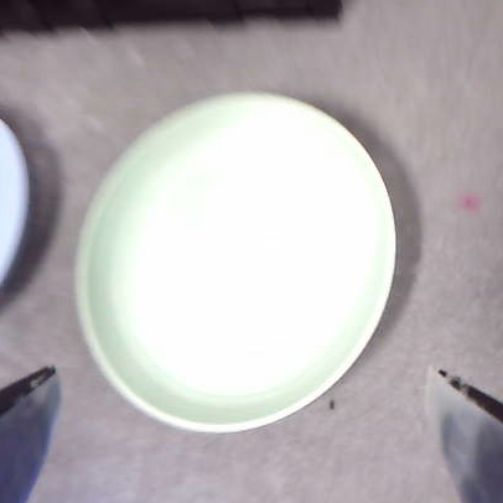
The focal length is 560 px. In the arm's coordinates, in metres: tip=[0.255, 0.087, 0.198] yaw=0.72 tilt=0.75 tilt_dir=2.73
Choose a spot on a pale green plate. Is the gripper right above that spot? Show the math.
Pale green plate: pixel (236, 258)
Spot straight below the gripper: (377, 417)
Gap right in the picture ≈ -0.082 m
Gap up in the picture ≈ 0.096 m
Picture right, in the arm's axes = (cos(yaw), sin(yaw)) = (cos(0.72), sin(0.72)) = (0.752, 0.659)
Picture up, in the arm's axes = (-sin(yaw), cos(yaw)) = (-0.659, 0.752)
Move = gap right × picture right + gap up × picture up = -0.082 × (0.752, 0.659) + 0.096 × (-0.659, 0.752) = (-0.125, 0.018) m
New position = tip + move = (0.255, 0.087) + (-0.125, 0.018) = (0.130, 0.105) m
Distance to move = √((-0.125)² + 0.018²) = 0.126 m
Lined up (within 0.02 m)? 0.126 ≥ 0.02, so no
